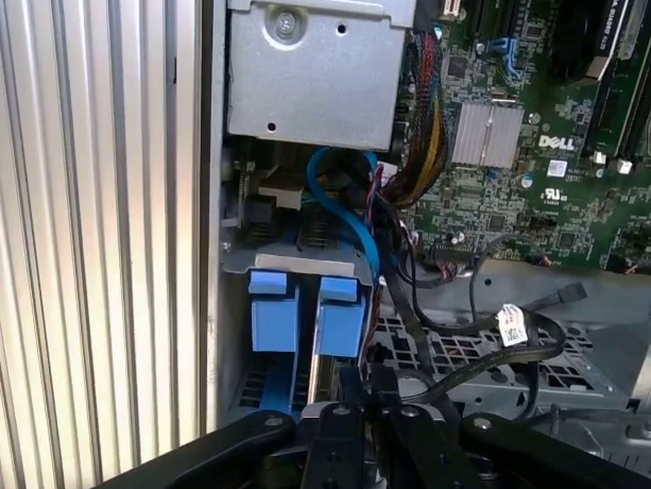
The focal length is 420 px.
Camera distance of the disk @ column 318, row 374? Give it in mm.
about 210 millimeters

Camera distance of the spot at column 392, row 468? Give it in mm.
about 104 millimeters

Camera distance of the spot at column 598, row 363? Give it in mm.
about 301 millimeters

Camera distance of the spot at column 567, row 407? Give it in mm.
about 270 millimeters

Camera distance of the spot at column 213, row 314? Give it in mm.
about 180 millimeters

Camera distance of the spot at column 261, row 186? Give it in mm.
about 229 millimeters

Tell me how far into the scene the spot at column 577, row 337 sits, measured from the camera. Give it in mm.
about 348 millimeters

